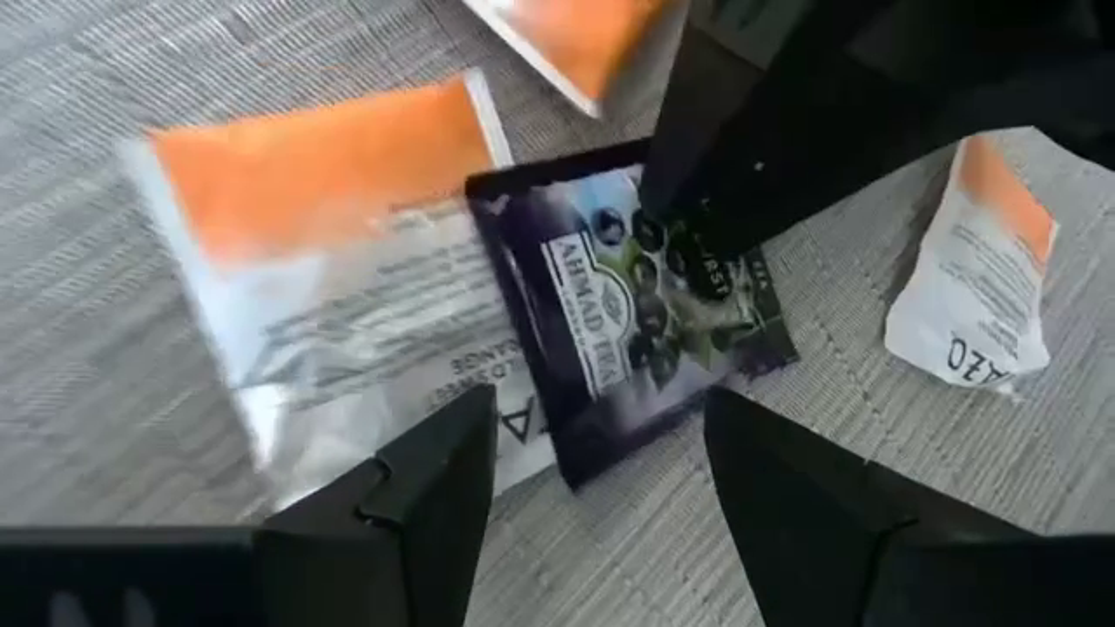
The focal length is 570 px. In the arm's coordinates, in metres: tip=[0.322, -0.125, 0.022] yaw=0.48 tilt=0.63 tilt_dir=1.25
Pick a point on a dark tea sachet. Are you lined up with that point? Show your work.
Dark tea sachet: pixel (648, 314)
Spot straight below the gripper: (571, 409)
Gap right in the picture ≈ 0.019 m
Gap up in the picture ≈ 0.022 m
Picture right, in the arm's axes = (cos(yaw), sin(yaw)) = (cos(0.48), sin(0.48)) = (0.887, 0.462)
Picture up, in the arm's axes = (-sin(yaw), cos(yaw)) = (-0.462, 0.887)
Move = gap right × picture right + gap up × picture up = 0.019 × (0.887, 0.462) + 0.022 × (-0.462, 0.887) = (0.007, 0.028) m
Goal = tip + move = (0.322, -0.125) + (0.007, 0.028) = (0.329, -0.097) m
Length of the move = √(0.007² + 0.028²) = 0.029 m
Lined up (within 0.02 m)? 0.029 ≥ 0.02, so no
